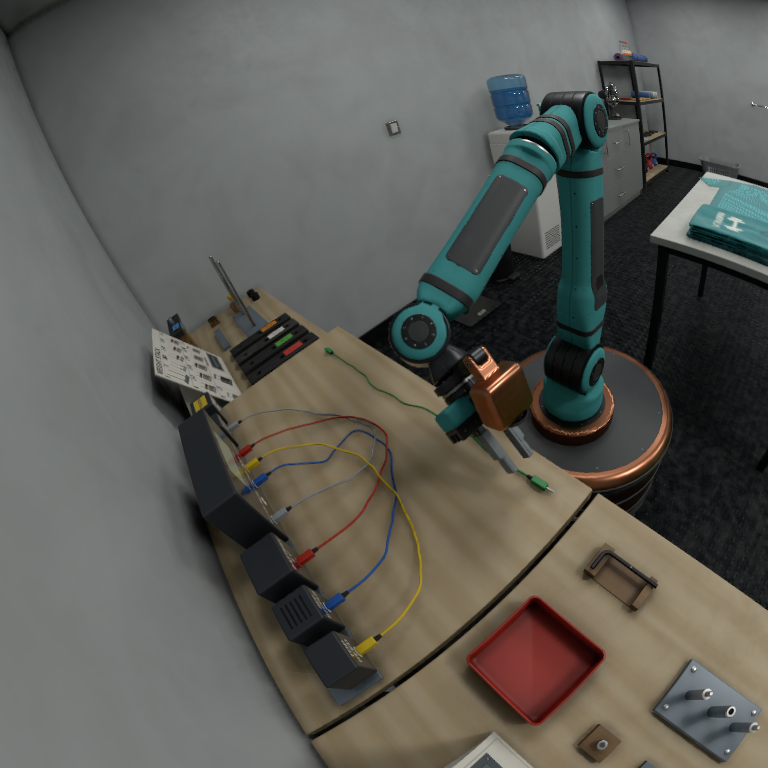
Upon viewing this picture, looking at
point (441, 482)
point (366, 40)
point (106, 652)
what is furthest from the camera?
point (366, 40)

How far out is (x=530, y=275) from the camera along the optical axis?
241.5 cm

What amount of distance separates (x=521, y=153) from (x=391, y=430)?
543mm

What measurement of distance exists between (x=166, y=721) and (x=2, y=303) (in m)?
0.572

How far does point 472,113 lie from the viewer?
2.018 metres

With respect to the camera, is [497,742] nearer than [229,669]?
Yes

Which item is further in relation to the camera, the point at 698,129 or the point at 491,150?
the point at 698,129

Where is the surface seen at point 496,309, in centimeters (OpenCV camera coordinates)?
(70.8, -46.9, 224.4)

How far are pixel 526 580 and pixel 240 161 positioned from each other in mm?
1887

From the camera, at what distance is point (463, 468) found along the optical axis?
59.7 cm

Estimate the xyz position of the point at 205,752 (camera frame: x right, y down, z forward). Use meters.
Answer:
(-0.165, 0.340, 0.193)

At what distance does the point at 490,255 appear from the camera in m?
0.490

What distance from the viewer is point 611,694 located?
0.275 metres

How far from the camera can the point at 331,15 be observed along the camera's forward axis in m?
1.267

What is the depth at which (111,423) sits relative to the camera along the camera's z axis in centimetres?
54.7

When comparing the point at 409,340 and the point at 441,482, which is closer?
the point at 409,340

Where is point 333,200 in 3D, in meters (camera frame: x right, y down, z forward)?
(-0.271, -0.983, 1.821)

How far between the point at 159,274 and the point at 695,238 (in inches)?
84.81

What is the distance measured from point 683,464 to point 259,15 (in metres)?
2.780

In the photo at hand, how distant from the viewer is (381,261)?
2161 mm

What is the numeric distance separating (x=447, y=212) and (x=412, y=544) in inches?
88.98

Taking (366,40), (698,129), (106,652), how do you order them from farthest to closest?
(698,129)
(366,40)
(106,652)

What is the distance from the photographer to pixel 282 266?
6.002 ft
